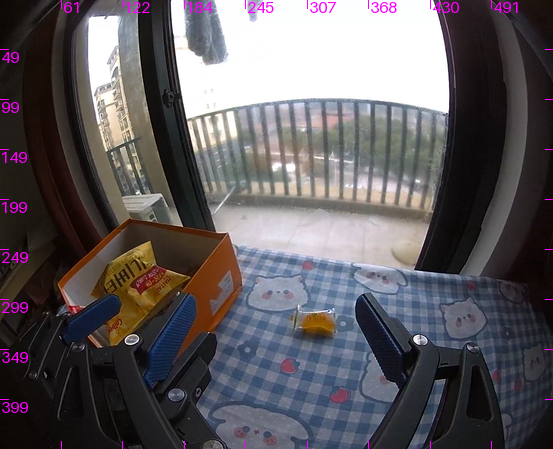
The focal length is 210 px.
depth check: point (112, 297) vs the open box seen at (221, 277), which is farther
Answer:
As for point (112, 297) and the open box seen at (221, 277), the farther away is the open box seen at (221, 277).
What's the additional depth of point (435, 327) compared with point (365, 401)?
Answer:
Subtracting the depth of point (365, 401) from that of point (435, 327) gives 5.2 cm.
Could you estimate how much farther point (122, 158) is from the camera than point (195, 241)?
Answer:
The front-to-back separation from point (195, 241) back to point (122, 158) is 158.9 cm.
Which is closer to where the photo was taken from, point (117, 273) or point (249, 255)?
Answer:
Between point (117, 273) and point (249, 255), the one closer to the camera is point (117, 273).
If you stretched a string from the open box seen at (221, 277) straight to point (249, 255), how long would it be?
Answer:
Point (249, 255) lies at a distance from the open box seen at (221, 277) of about 14.6 cm.
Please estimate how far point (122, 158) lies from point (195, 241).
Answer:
Measured in 3D, the distance from point (122, 158) to point (195, 241) is 248.4 cm.
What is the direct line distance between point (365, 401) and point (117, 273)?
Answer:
Taking depth into account, point (365, 401) and point (117, 273) are 35.4 cm apart.
